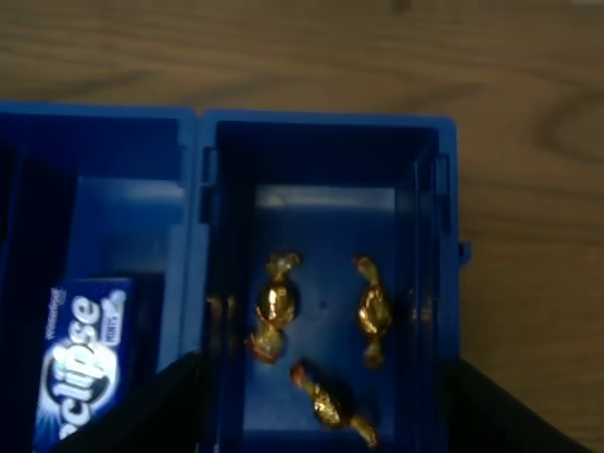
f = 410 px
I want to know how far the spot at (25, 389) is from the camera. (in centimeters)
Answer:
20
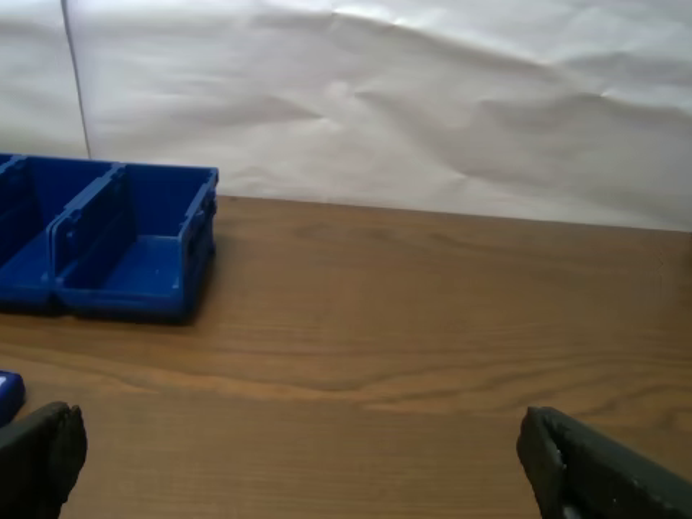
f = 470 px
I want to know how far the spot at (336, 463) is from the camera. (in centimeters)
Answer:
28
